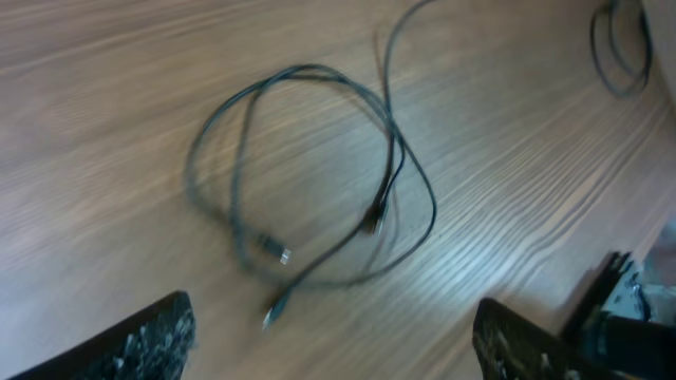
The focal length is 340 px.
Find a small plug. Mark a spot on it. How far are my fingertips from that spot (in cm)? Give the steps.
Where the fingertips would meet: at (335, 312), depth ≈ 9.5 cm
Small plug: at (278, 304), depth ≈ 25.4 cm
Ahead = object depth − fingertip depth = 25.4 − 9.5 = 15.9 cm
Right of the fingertips ≈ -4.4 cm
Down from the fingertips ≈ 5.0 cm
Straight-line distance = √(ahead² + right² + down²) = √(15.9² + (-4.4)² + 5.0²) = 17.2 cm
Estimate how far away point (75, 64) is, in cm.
21.2
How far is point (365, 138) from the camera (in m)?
0.309
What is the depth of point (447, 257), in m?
0.339
